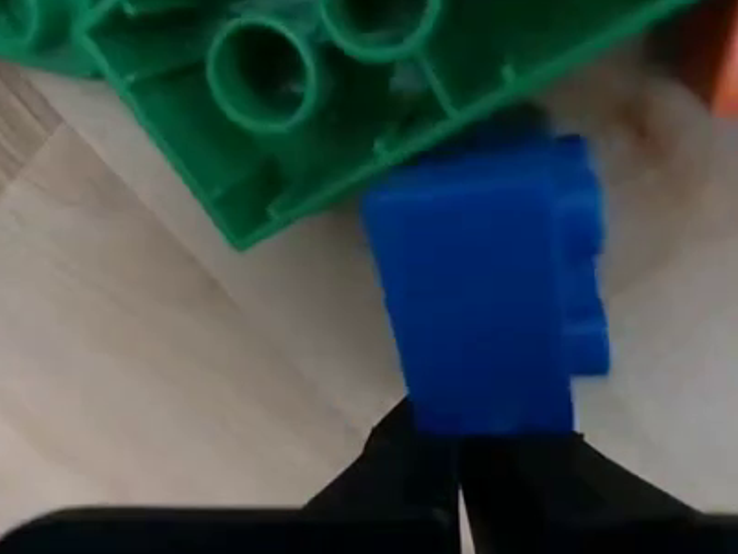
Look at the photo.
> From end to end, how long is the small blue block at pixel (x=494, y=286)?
0.040 m.
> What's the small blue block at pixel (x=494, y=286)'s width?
0.026 m.
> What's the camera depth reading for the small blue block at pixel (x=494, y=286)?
0.072 m.
